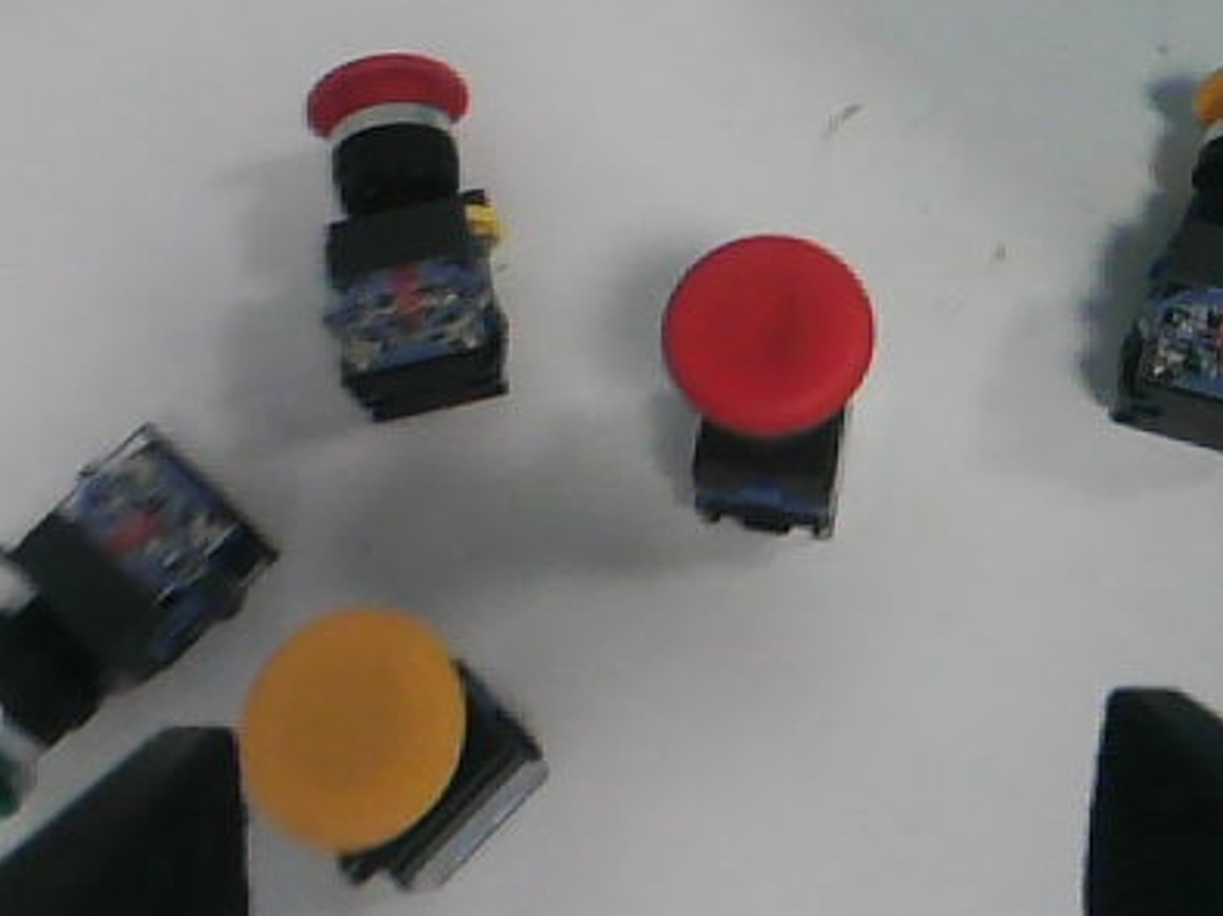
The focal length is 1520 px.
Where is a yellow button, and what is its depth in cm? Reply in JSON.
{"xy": [355, 728], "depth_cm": 25.1}
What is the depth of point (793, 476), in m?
0.302
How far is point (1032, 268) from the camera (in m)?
0.349
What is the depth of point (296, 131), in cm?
38.1
